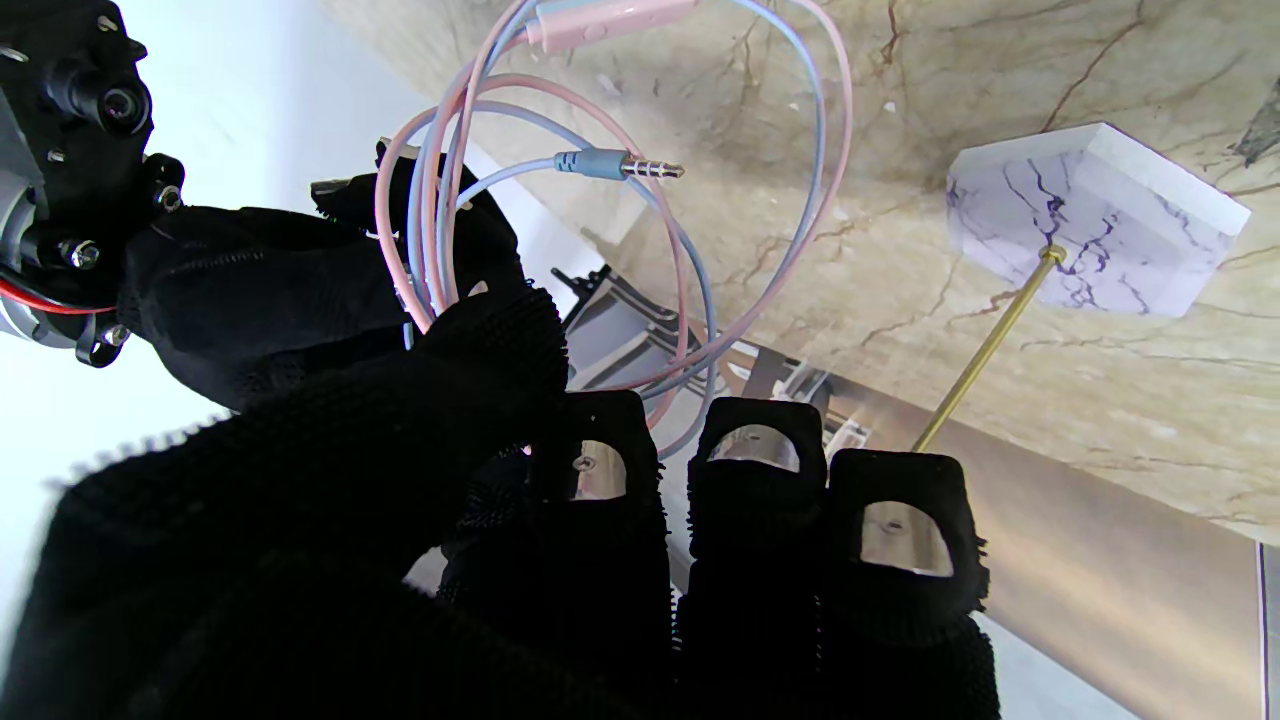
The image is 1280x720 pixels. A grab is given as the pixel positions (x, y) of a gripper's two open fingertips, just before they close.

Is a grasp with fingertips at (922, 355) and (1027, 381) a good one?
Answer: Yes

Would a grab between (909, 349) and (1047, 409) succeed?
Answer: Yes

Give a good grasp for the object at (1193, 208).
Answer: [[943, 347], [1014, 383]]

